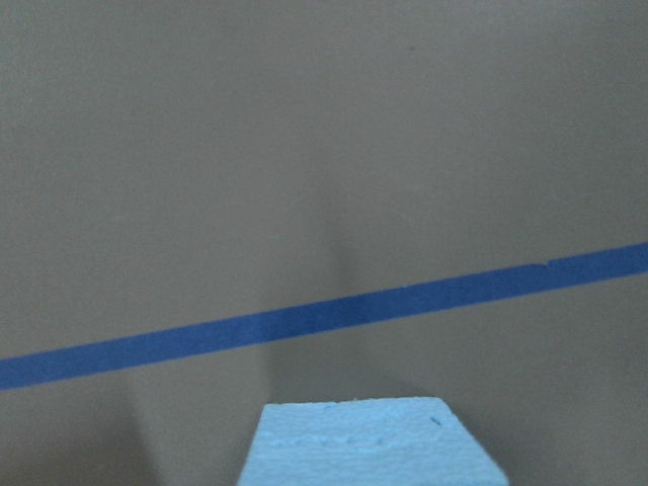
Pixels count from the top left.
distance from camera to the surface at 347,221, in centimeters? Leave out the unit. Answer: 15.6
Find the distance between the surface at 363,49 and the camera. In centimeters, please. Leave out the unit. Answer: 15.6
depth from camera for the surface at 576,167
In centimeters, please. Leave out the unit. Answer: 15.9
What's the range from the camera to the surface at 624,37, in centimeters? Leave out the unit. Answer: 15.9
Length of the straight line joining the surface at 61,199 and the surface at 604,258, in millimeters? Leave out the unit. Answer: 183
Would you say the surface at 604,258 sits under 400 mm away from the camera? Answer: yes
